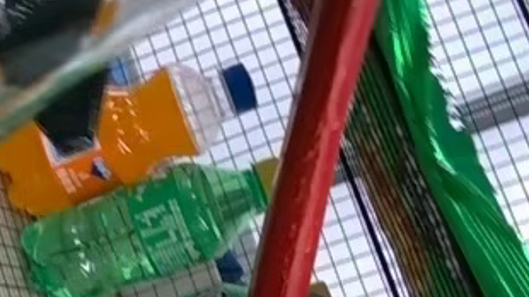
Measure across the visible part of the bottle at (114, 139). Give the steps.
Physical span ≈ 16.6 cm
Endpoints: (8, 188), (249, 79)
Apparent span = √((249 − 8)² + (188 − 79)²) = 265 px
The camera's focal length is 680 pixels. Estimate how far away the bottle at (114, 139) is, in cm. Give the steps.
Depth = focal length × physical span / apparent span = 680 × 16.6 / 265 = 42.6 cm
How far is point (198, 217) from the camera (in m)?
0.393
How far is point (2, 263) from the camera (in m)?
0.384
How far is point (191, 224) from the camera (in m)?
0.391
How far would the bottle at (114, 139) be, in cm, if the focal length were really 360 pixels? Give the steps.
Depth = focal length × physical span / apparent span = 360 × 16.6 / 265 = 22.6 cm
